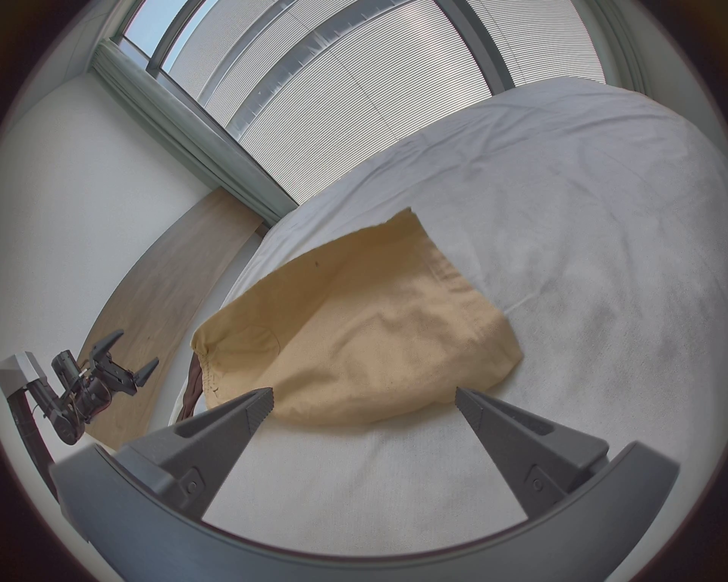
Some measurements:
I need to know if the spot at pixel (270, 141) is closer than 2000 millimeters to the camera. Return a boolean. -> True
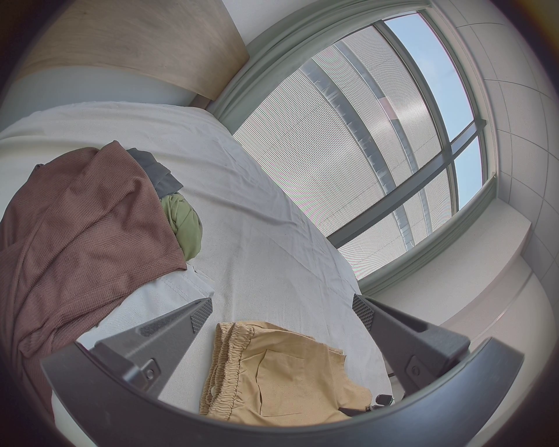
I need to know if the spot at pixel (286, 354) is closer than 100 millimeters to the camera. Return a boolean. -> False
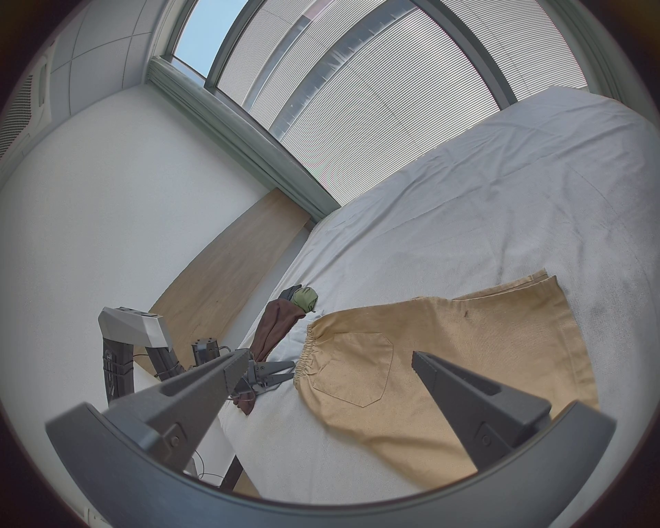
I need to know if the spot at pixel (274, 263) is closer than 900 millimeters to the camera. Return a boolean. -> False
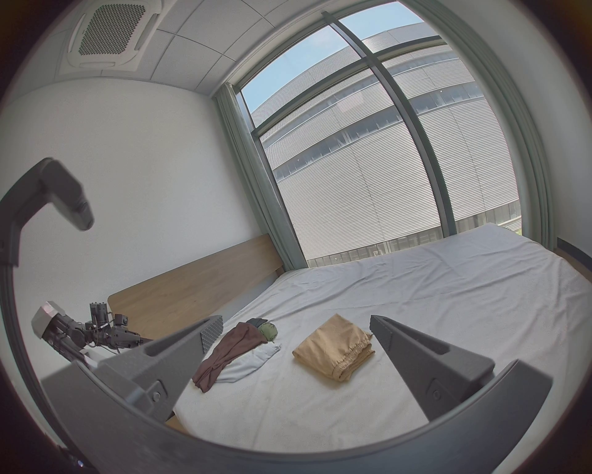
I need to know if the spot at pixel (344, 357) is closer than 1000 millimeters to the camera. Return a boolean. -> True
